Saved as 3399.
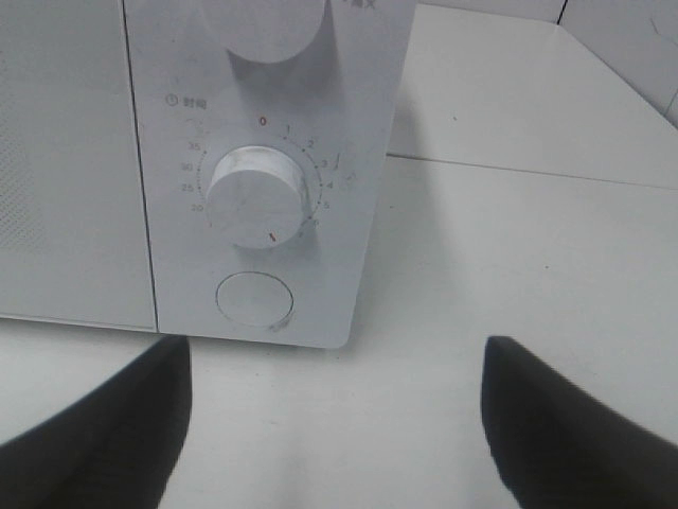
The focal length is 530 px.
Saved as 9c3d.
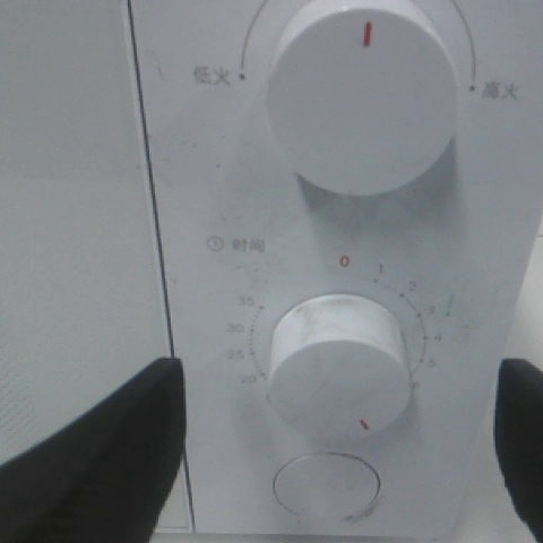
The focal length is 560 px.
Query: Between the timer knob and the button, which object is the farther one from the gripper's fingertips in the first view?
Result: the button
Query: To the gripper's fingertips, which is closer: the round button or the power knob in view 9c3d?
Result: the power knob
